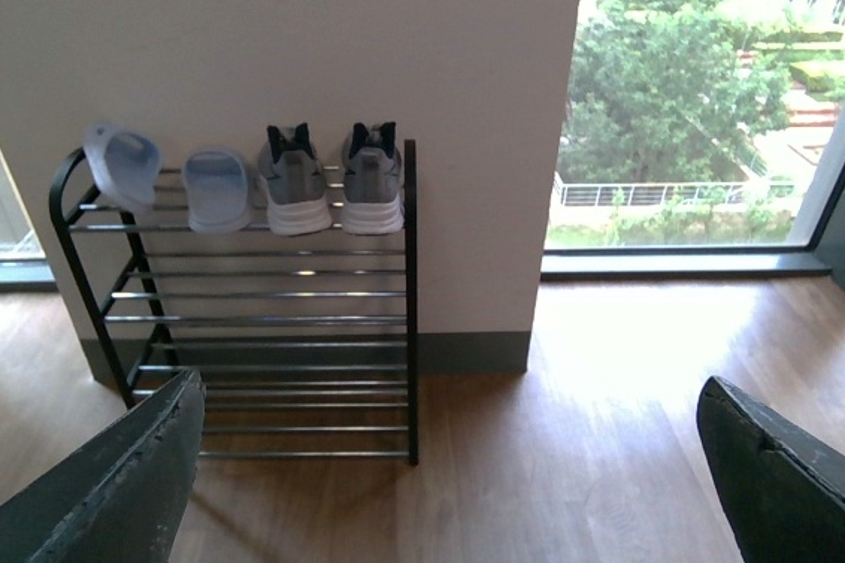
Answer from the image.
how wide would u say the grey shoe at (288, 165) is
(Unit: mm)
86
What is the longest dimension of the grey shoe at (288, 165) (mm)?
148
